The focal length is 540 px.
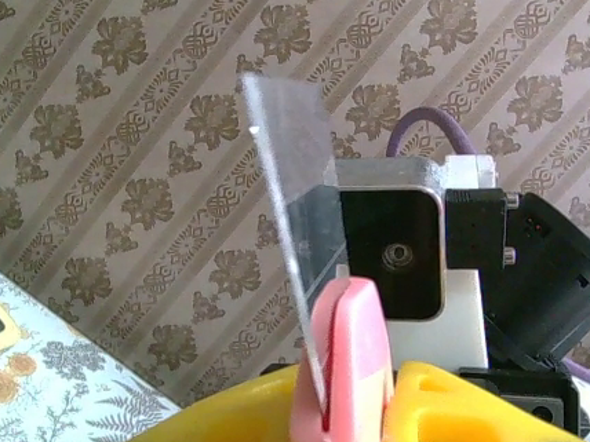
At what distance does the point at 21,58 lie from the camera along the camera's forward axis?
66.3 cm

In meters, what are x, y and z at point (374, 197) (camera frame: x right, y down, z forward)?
(0.021, -0.006, 0.141)

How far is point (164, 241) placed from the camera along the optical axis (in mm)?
701

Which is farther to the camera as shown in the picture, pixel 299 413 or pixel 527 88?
pixel 527 88

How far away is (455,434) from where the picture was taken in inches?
2.81

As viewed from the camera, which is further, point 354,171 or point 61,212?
point 61,212

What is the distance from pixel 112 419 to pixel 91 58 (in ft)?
1.358

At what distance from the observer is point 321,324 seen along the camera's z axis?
2.62 inches

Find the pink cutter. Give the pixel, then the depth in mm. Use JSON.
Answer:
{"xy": [342, 391], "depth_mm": 63}

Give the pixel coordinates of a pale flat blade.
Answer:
(295, 194)

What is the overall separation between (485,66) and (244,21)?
29.0cm

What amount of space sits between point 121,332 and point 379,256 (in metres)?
0.655

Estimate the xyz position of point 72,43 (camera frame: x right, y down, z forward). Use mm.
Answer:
(-265, -213, 652)

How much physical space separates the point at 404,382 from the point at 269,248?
0.609 m

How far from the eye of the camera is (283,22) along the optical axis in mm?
622

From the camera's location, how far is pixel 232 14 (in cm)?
62.6

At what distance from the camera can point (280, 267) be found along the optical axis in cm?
69.4

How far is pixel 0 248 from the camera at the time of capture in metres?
0.727

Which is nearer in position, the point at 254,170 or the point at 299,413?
the point at 299,413
